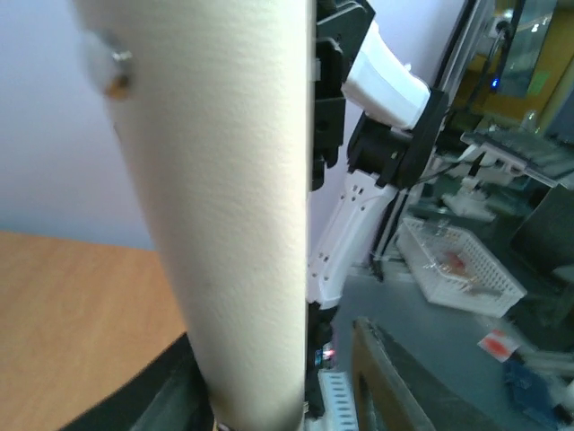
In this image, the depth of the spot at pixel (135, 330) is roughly 56.8 centimeters.
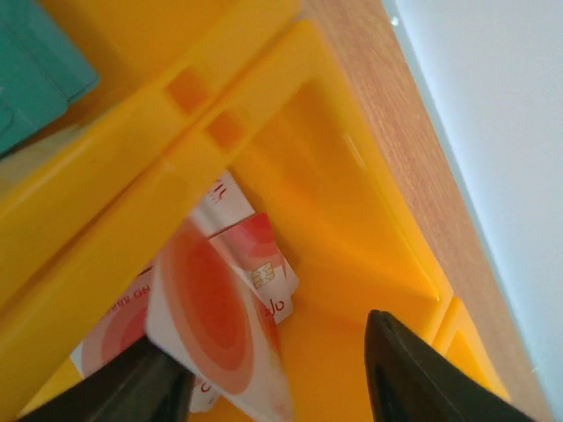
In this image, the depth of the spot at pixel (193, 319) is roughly 8.7 centimeters.
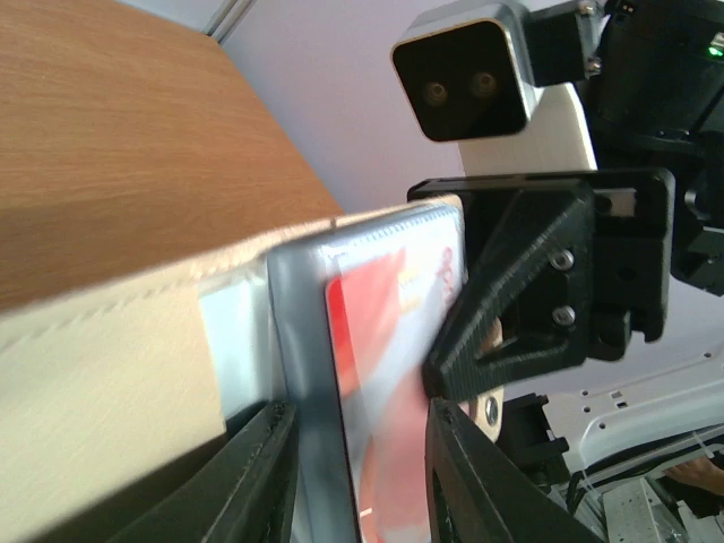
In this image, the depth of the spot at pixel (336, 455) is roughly 9.6 centimeters.
